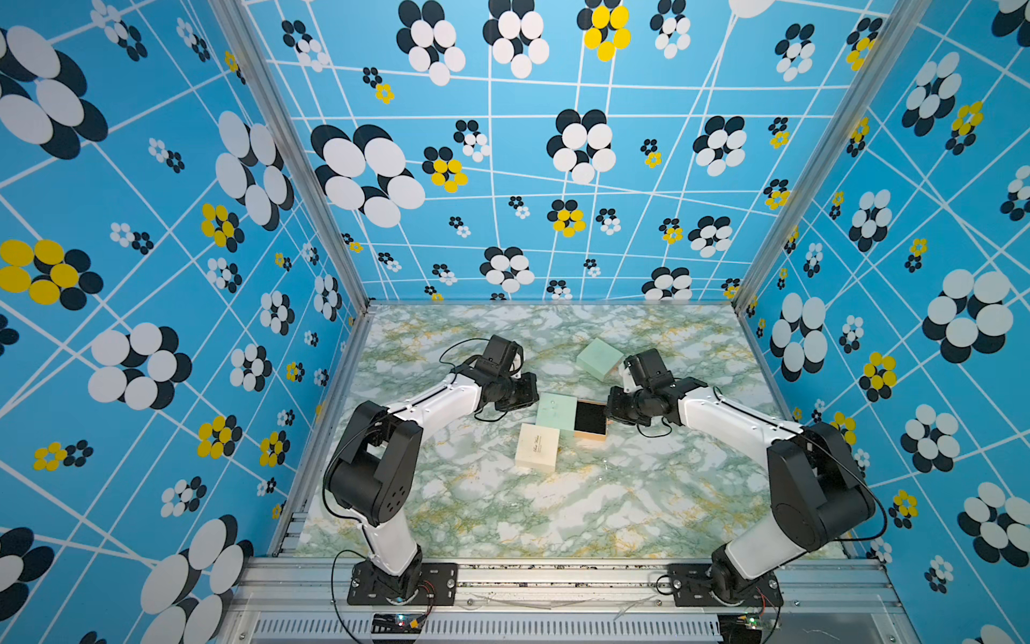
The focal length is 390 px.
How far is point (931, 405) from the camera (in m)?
0.680
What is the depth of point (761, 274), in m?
1.145
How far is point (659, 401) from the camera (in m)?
0.675
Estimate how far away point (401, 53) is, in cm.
76.9
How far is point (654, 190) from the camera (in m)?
0.990
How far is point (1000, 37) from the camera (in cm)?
57.3
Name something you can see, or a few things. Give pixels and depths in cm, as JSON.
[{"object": "cream drawer jewelry box", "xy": [536, 446], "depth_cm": 89.4}, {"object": "aluminium front rail frame", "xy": [292, 600], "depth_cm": 74.2}]
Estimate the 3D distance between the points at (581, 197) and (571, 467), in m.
0.660
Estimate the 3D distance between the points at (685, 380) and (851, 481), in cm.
26.7
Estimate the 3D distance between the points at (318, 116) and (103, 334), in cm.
58.7
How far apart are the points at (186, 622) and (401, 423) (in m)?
0.551
